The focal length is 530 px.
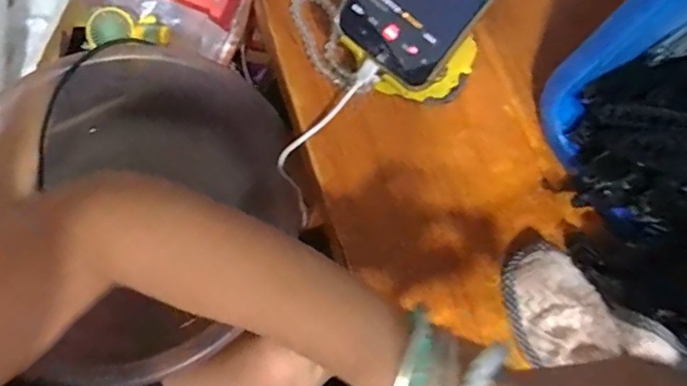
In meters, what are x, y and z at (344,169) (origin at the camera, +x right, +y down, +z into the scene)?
(-0.001, -0.017, 0.374)

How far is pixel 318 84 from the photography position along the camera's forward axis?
0.391 meters

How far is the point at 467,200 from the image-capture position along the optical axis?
15.02 inches

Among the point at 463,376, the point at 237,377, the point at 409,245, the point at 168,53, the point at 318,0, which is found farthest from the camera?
the point at 168,53

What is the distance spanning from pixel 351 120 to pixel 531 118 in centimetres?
13.3

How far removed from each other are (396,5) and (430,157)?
108mm

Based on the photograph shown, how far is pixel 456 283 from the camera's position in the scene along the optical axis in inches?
14.14

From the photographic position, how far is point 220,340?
1.520 feet

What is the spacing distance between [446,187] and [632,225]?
11.6cm

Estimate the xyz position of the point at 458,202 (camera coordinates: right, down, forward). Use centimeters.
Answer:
(7.7, 0.6, 37.9)

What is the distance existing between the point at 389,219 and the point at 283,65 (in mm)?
140

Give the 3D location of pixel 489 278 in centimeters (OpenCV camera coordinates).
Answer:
(9.4, 5.6, 36.2)

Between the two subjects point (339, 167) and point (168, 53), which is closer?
point (339, 167)

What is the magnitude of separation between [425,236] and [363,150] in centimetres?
7.4

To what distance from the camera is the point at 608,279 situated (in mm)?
356

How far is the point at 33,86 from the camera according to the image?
0.548 metres

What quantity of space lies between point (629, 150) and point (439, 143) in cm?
11.7

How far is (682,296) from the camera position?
340 mm

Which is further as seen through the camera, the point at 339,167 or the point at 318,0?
the point at 318,0

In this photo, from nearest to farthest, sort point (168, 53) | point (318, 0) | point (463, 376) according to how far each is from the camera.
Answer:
point (463, 376) < point (318, 0) < point (168, 53)

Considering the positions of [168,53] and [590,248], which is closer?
[590,248]

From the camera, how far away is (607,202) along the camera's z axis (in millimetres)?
369

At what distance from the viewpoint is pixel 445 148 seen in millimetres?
393
